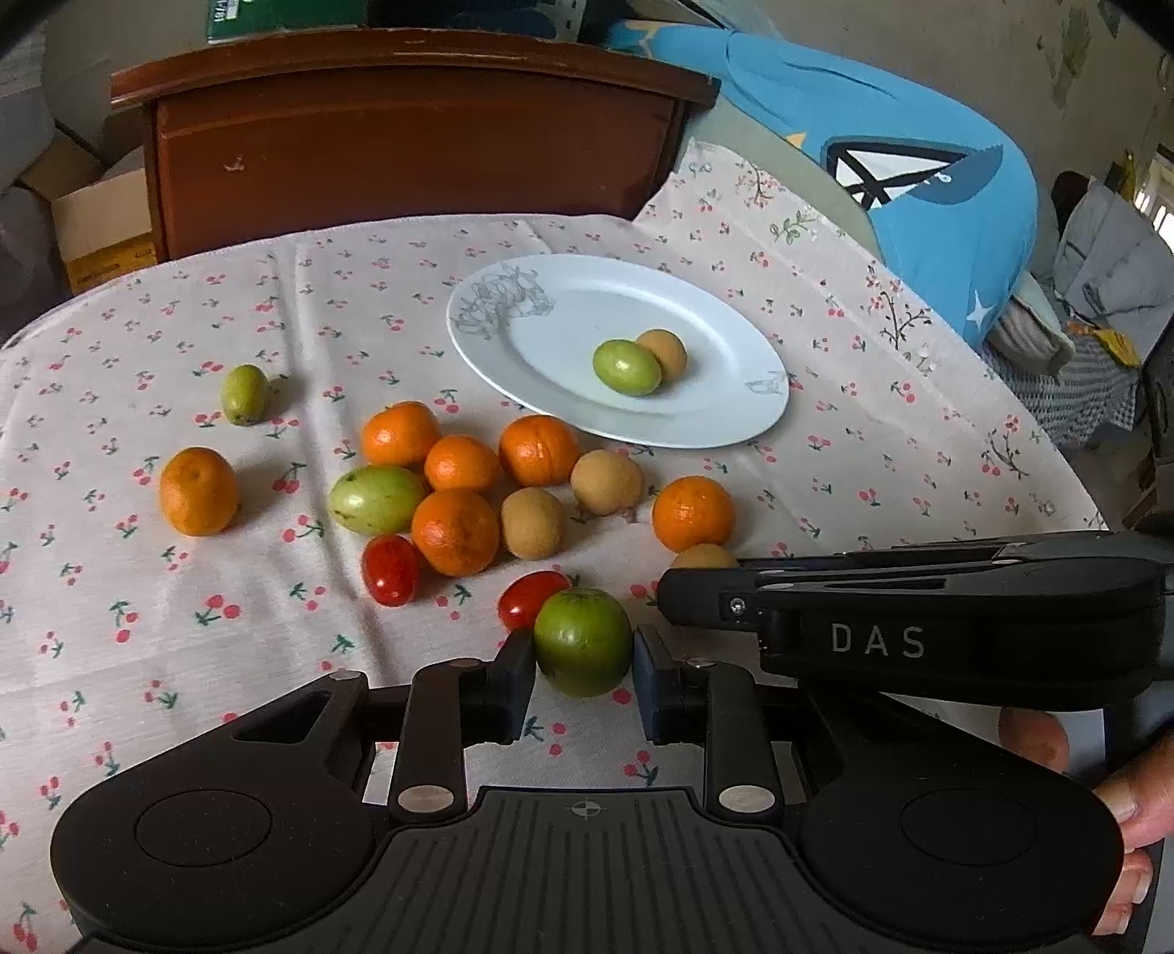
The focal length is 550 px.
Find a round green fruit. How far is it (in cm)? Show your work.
Location: (582, 641)
Edges: (576, 586), (592, 697)
Apparent size = √((592 − 576)² + (697 − 586)²) = 112 px
Physical size ≈ 3.1 cm
Distance from the camera = focal length × physical size ÷ apparent size = 550 × 3.1 ÷ 112 = 15.2 cm
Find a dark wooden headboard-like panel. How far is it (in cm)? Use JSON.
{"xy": [412, 139], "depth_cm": 33.8}
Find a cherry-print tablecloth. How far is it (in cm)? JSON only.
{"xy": [219, 646], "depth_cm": 15.4}
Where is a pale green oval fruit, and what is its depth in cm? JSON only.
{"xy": [376, 500], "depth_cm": 18.7}
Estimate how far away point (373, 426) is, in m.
0.21
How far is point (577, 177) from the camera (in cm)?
42.9
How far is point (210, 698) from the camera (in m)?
0.14
